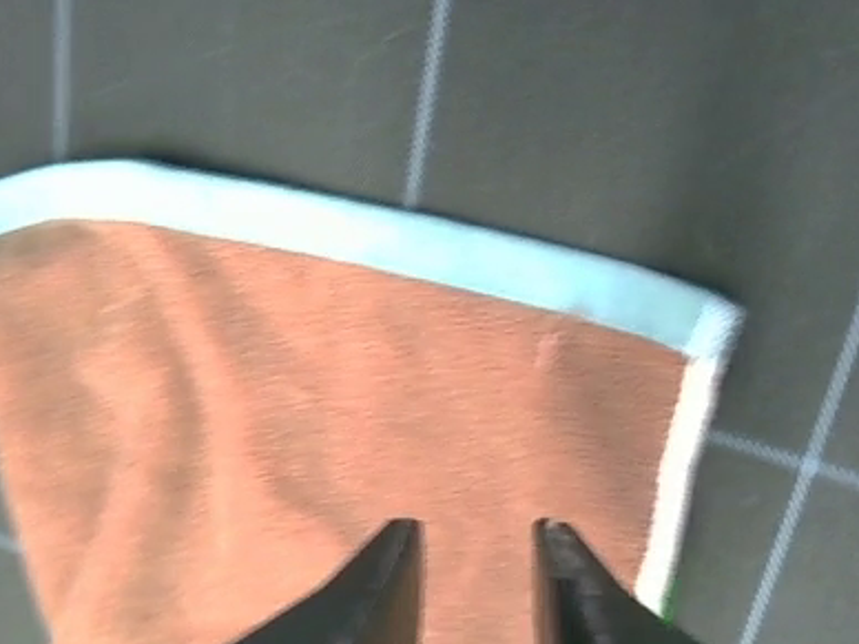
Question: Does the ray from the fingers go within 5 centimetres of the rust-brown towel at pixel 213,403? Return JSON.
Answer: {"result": false}

